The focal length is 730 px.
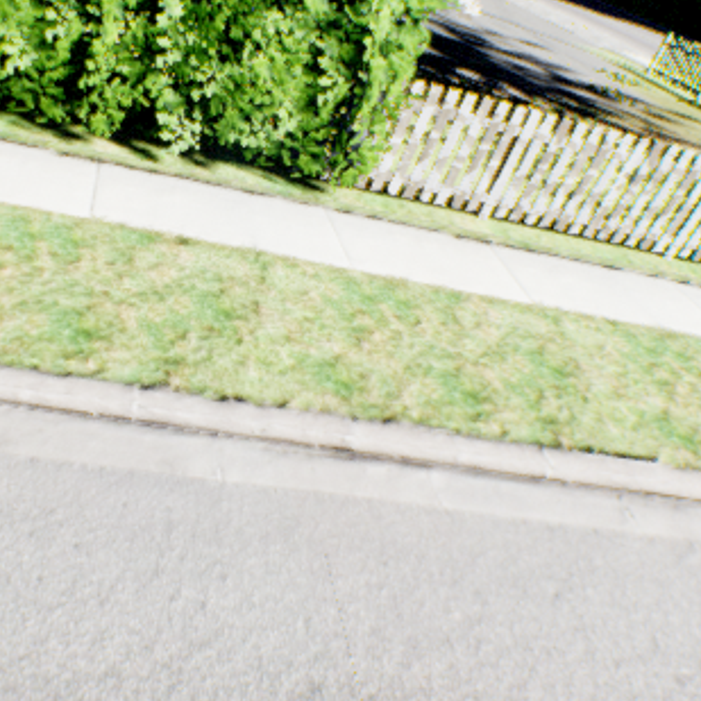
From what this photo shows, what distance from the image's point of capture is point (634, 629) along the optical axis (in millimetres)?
4290

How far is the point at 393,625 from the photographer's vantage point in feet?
12.0

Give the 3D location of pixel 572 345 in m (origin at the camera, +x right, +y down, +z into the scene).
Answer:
(1.76, -0.08, 6.54)

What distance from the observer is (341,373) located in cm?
495

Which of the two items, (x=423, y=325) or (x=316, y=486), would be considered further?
(x=423, y=325)

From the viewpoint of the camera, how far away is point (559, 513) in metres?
4.84

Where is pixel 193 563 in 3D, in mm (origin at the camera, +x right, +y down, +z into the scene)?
(-759, 996, 3440)

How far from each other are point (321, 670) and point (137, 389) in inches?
68.6

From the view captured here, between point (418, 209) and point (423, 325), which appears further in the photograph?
point (418, 209)

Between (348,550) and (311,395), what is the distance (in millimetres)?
1060

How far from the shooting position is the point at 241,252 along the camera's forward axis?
5788 millimetres

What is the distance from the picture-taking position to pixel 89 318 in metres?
4.38

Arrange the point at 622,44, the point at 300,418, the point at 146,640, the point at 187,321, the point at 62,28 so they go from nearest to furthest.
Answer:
the point at 146,640 < the point at 300,418 < the point at 187,321 < the point at 62,28 < the point at 622,44

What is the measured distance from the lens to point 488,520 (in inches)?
178

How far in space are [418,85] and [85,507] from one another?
5.67 metres

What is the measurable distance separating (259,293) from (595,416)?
2.56 m

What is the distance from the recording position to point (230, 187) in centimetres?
677

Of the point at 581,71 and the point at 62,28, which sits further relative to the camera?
the point at 581,71

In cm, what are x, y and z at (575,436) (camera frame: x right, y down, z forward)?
(145, 55, 539)

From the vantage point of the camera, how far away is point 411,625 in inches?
146

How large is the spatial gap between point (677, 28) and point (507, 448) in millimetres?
51257

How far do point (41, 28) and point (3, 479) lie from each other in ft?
14.7

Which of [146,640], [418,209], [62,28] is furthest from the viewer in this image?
[418,209]
